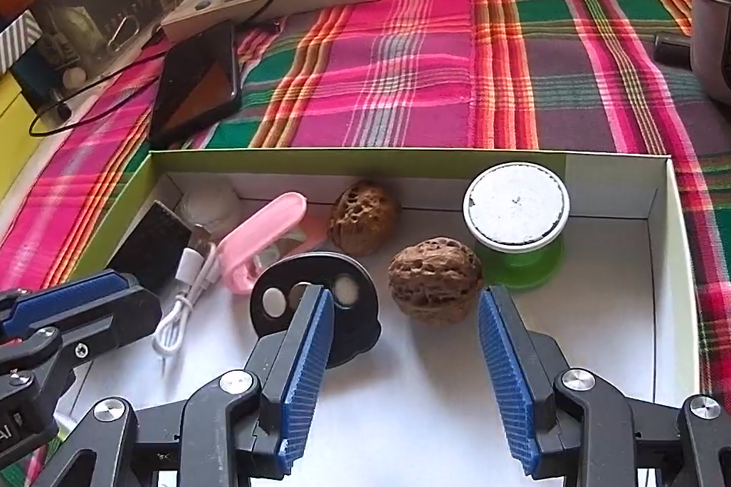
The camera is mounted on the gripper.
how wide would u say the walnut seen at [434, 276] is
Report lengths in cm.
About 3.0 cm

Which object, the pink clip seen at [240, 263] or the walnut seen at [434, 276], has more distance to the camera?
The pink clip

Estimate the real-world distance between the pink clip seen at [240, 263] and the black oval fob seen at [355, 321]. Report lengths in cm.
About 5.2 cm

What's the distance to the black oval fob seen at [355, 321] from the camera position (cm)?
About 14.0 cm

